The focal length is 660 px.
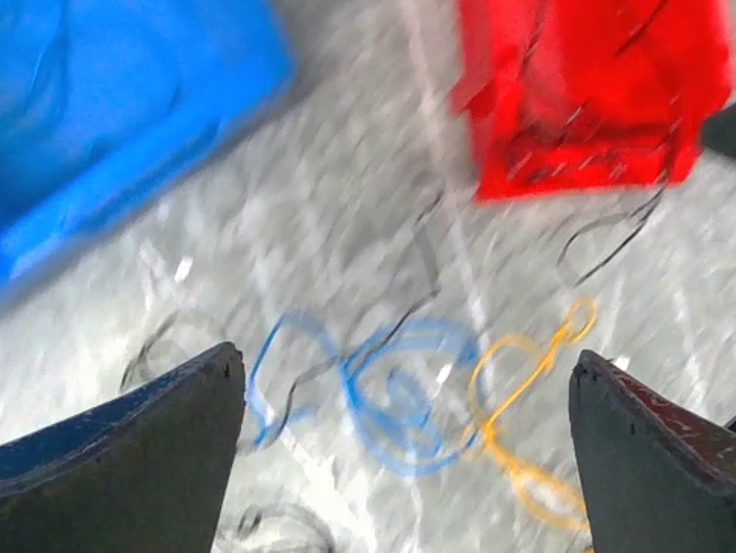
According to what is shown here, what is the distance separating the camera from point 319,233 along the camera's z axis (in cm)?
34.1

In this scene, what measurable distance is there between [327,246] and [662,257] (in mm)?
197

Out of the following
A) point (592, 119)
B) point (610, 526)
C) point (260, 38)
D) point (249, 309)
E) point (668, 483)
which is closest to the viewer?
point (668, 483)

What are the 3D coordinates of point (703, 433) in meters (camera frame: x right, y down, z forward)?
(0.048, 0.023, 0.090)

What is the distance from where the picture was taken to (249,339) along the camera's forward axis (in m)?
0.334

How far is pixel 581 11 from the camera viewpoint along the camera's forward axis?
14.23 inches

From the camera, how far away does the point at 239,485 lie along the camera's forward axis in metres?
0.332

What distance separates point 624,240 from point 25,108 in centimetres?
31.5

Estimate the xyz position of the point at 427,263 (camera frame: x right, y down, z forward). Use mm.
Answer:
(32, -7, 350)

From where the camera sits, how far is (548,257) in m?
0.361

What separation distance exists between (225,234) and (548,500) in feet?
0.744

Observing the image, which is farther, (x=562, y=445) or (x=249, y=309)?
(x=562, y=445)

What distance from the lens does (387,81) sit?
348mm

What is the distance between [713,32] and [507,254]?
15.0cm

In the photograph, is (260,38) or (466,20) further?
(466,20)

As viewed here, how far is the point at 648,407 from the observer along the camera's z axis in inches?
3.91

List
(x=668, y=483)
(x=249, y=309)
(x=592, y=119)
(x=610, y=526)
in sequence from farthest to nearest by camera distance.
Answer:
1. (x=592, y=119)
2. (x=249, y=309)
3. (x=610, y=526)
4. (x=668, y=483)

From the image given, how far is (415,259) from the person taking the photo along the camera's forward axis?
34.8cm

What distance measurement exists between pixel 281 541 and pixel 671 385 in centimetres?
23.7

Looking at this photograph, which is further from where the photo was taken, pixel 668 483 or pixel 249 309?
pixel 249 309

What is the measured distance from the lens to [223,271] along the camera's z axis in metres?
0.333

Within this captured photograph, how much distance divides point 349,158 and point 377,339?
0.095 metres

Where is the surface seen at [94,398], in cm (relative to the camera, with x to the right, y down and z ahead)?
(-12.8, 5.8, 32.2)
